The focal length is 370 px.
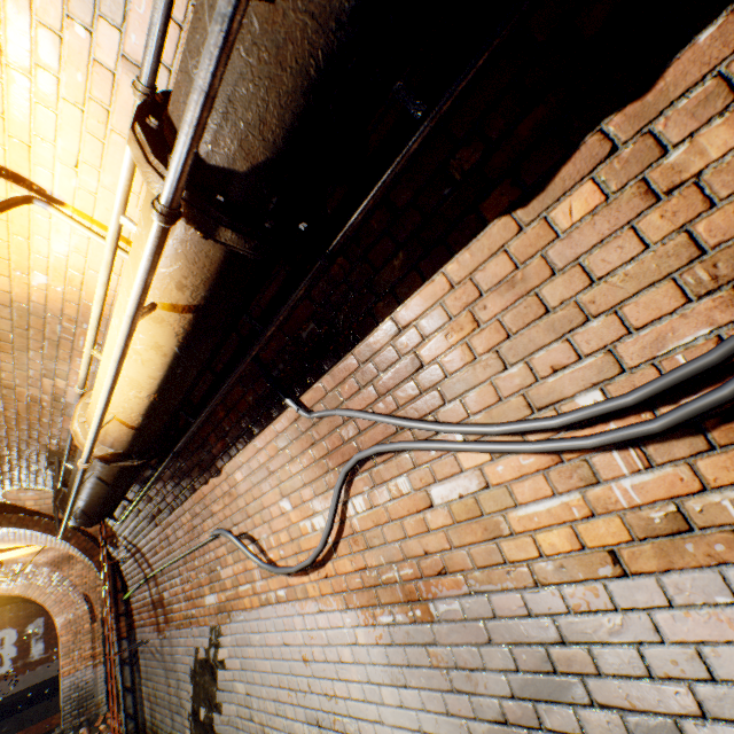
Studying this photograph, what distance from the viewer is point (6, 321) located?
2.59 metres

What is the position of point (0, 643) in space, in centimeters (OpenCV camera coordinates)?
(-1864, 1409, 1867)

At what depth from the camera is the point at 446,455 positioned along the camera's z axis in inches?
62.7

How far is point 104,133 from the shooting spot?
64.3 inches

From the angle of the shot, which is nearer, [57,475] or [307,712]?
[307,712]

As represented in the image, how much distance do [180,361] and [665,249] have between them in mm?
1768

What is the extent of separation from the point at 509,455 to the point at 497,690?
0.96m

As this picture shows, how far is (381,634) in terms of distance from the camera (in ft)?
6.37

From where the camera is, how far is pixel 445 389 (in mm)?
1559

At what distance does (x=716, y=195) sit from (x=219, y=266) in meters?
1.40

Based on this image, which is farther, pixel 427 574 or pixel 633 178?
pixel 427 574

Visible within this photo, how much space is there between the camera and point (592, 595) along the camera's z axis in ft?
3.99

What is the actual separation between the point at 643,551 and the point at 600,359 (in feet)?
1.94

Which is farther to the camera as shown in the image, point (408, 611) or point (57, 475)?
point (57, 475)

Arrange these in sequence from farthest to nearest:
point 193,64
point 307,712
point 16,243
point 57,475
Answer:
point 57,475 > point 307,712 > point 16,243 > point 193,64

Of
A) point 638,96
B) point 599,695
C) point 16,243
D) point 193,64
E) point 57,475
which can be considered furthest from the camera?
point 57,475

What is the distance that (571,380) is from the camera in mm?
1221

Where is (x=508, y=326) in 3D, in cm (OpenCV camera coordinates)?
(52, -15, 134)

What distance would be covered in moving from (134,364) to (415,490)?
139 centimetres

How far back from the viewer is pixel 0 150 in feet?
5.58

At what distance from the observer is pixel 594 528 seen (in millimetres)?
1203

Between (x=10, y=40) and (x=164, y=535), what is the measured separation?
4.64 metres

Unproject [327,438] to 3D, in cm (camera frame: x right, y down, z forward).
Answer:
(-23, 42, 213)
